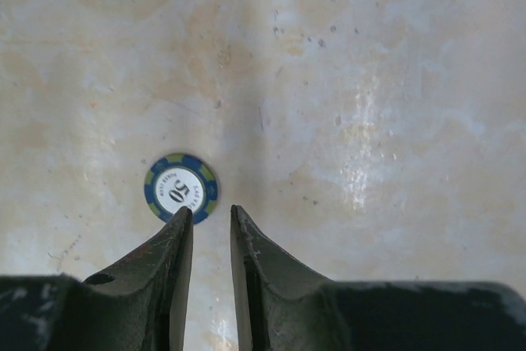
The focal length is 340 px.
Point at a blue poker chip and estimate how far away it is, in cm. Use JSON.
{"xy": [180, 179], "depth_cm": 17.9}
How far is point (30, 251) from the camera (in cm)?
20.9
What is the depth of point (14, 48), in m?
0.176
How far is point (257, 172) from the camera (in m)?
0.172
